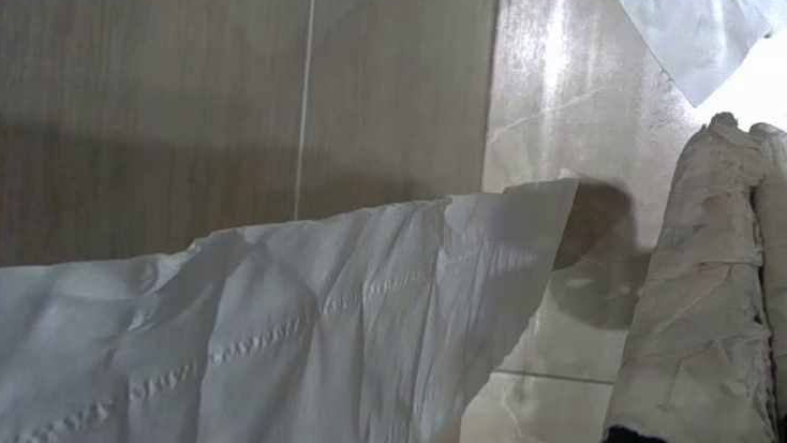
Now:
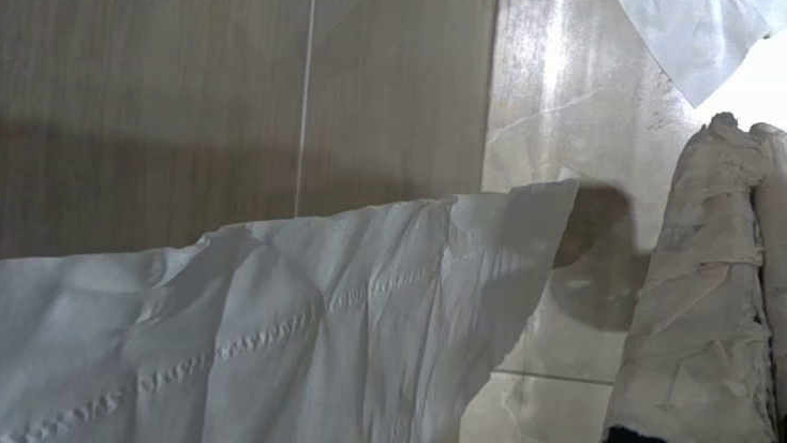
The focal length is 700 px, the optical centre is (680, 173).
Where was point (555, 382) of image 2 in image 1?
[556, 381]
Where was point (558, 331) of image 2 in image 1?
[558, 331]
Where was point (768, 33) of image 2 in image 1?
[769, 32]
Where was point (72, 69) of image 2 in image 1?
[68, 70]
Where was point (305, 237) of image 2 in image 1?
[297, 241]
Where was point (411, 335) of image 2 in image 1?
[409, 337]
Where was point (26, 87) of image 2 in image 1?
[22, 89]
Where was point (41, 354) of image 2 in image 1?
[29, 363]
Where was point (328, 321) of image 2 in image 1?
[324, 324]
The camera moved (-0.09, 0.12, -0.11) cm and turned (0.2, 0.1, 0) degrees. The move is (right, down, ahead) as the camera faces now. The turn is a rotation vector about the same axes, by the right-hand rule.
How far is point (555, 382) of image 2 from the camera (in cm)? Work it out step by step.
Same point in image 1: (556, 381)
Lens distortion: small
Corrected for the turn = (556, 381) rotated by (-0.2, -0.1, 0) degrees = (555, 384)
Parallax in y = 384 - 382 = 2 px, too small to triangulate
Estimated depth ≈ 62.6 cm
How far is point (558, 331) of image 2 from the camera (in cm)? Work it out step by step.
Same point in image 1: (558, 331)
Lens distortion: small
Corrected for the turn = (558, 331) rotated by (-0.2, -0.1, 0) degrees = (557, 334)
Parallax in y = 334 - 331 = 3 px, too small to triangulate
Estimated depth ≈ 60.6 cm
